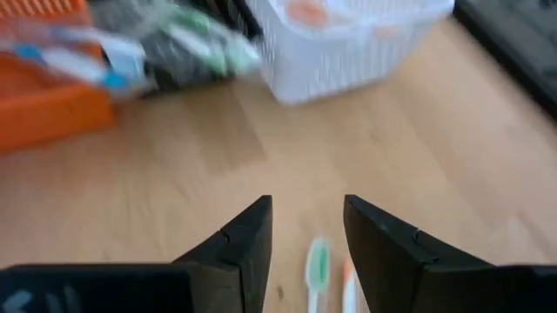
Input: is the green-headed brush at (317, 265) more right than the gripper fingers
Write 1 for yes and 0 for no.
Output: 1
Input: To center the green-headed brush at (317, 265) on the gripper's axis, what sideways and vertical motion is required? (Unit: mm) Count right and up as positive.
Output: (14, -77)
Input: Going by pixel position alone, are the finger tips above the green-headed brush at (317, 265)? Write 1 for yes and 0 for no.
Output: 1
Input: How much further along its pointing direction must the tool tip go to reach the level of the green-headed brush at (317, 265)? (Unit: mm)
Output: 53
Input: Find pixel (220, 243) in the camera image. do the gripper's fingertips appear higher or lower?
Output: higher
